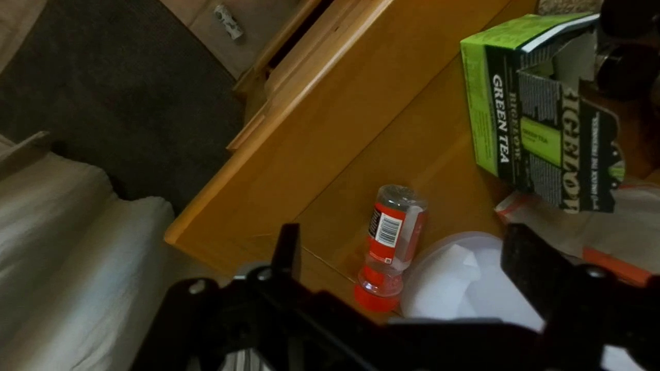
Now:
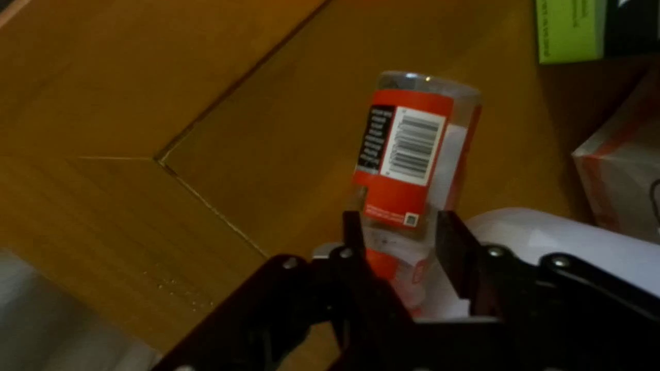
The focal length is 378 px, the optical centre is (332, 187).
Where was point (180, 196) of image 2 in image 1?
hidden
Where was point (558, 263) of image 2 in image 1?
on the gripper
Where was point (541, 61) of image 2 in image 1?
[477, 163]
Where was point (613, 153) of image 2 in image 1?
[513, 212]
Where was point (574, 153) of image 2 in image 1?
[495, 209]
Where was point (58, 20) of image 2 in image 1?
[240, 185]
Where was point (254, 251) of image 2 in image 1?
[327, 266]
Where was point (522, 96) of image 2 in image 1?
[467, 179]
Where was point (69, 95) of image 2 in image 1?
[245, 213]
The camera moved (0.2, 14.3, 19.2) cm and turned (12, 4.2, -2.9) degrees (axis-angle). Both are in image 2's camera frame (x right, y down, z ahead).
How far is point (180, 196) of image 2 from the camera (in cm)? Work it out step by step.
Match in image 1: hidden, so can't triangulate
Depth by eye ≈ 20.1 cm
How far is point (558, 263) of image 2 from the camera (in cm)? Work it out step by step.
Match in image 1: it moves with the camera, so can't triangulate
Depth by eye ≈ 11.9 cm
